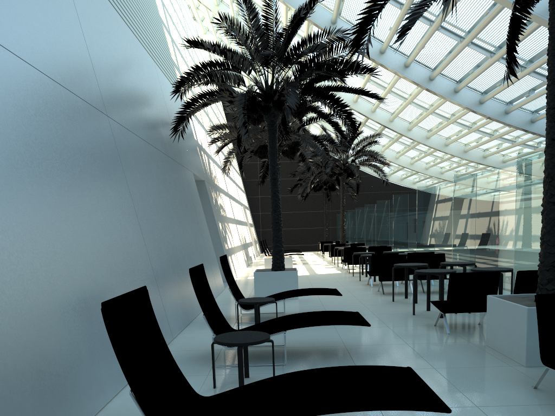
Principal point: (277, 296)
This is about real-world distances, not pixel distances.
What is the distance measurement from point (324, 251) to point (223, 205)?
34.8 ft

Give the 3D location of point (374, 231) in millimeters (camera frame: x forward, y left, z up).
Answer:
(21704, -4469, 2981)

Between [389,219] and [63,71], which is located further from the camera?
[389,219]

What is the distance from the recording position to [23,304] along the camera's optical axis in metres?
3.45

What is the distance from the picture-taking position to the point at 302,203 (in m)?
35.2

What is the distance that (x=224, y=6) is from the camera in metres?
21.6

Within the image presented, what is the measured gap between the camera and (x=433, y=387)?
4529 mm

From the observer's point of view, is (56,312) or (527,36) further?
(527,36)

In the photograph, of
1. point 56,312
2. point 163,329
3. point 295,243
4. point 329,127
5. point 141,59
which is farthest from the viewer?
point 295,243

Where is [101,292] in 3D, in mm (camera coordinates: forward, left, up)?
(4869, 1812, 38)

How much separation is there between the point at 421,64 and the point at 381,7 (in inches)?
470

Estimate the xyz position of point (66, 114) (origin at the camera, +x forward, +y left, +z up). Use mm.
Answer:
(5156, 2298, 1986)

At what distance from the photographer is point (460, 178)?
1032cm

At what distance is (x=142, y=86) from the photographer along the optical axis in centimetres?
927

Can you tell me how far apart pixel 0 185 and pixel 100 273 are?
61.3 inches

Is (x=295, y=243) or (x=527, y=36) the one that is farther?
(x=295, y=243)

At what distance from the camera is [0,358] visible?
305cm

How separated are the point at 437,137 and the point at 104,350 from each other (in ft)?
70.5

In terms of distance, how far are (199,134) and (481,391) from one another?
14370 millimetres

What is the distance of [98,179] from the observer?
5621mm

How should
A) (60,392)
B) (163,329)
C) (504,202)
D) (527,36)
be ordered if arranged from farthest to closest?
(527,36)
(504,202)
(163,329)
(60,392)

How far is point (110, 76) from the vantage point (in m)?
7.21

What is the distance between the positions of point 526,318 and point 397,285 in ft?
24.7
